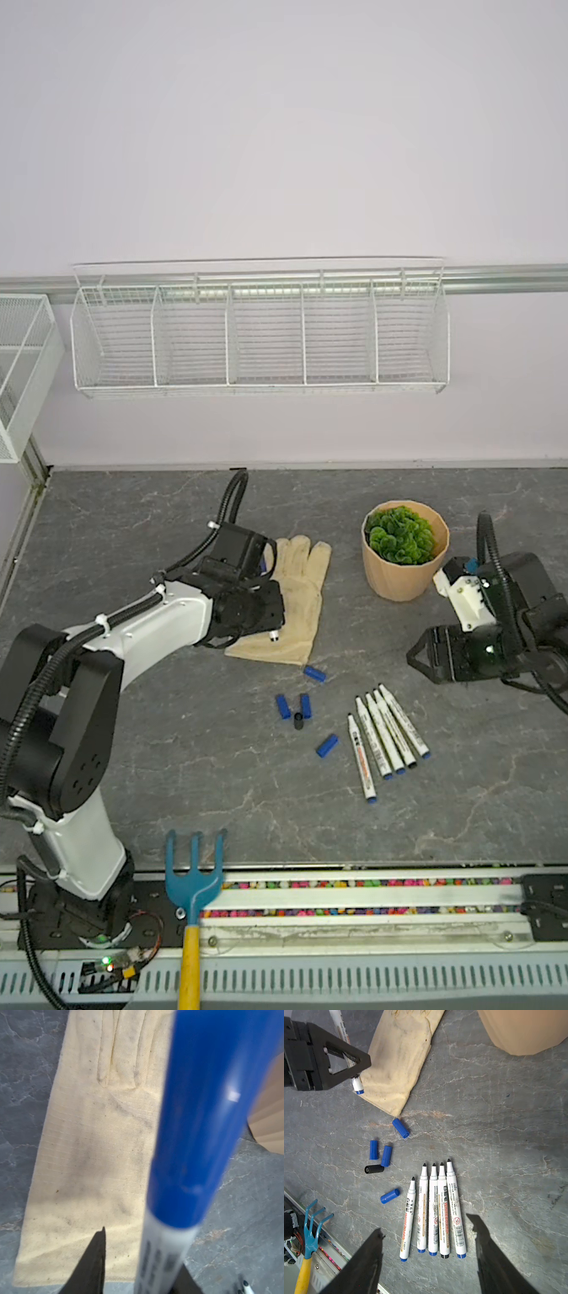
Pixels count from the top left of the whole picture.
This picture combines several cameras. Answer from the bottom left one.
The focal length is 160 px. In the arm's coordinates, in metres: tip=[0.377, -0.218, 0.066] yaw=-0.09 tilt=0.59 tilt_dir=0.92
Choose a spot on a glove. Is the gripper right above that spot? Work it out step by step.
Glove: at (93, 1157)
Going straight down, the gripper lands at: (108, 1214)
Offset right in the picture: about -0.013 m
Offset up in the picture: about 0.046 m
Picture right, in the arm's axes = (cos(yaw), sin(yaw)) = (cos(-0.09), sin(-0.09)) = (0.996, -0.090)
Picture up, in the arm's axes = (-sin(yaw), cos(yaw)) = (0.090, 0.996)
Move = offset right * picture right + offset up * picture up = -0.013 * (0.996, -0.090) + 0.046 * (0.090, 0.996) = (-0.009, 0.047) m
New position = tip + move = (0.377, -0.218) + (-0.009, 0.047) = (0.368, -0.171) m
Distance to move = sqrt((-0.009)^2 + 0.047^2) = 0.048 m
Lined up (within 0.02 m)? 0.048 >= 0.02, so no
